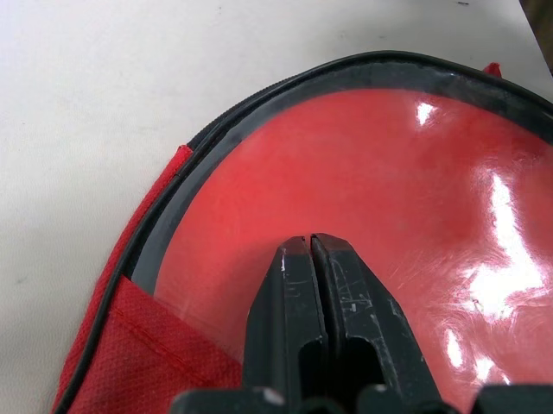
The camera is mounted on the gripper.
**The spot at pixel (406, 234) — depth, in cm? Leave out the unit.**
11.0

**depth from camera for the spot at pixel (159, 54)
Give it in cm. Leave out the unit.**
15.3

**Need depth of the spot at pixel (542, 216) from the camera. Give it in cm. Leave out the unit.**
11.6

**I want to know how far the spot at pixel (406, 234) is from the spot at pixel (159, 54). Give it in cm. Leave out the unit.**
13.2

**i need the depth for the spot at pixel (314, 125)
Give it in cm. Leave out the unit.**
12.7

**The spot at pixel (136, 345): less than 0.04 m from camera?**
no

